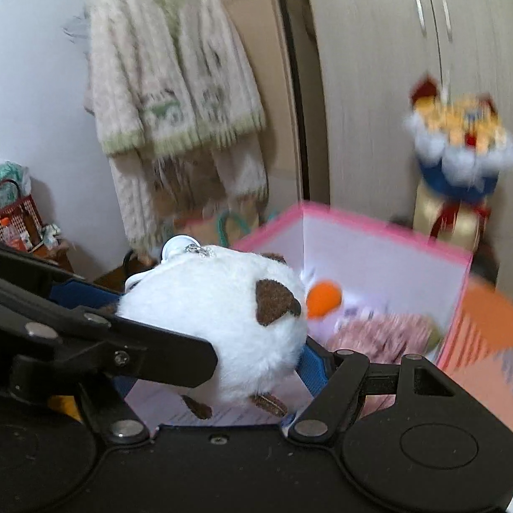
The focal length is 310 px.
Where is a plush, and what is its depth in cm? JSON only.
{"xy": [238, 301], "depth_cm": 11.0}
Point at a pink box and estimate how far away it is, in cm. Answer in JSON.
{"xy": [419, 275], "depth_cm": 26.8}
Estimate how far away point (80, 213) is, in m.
1.372
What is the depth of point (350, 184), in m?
0.879
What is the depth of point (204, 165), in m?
1.306
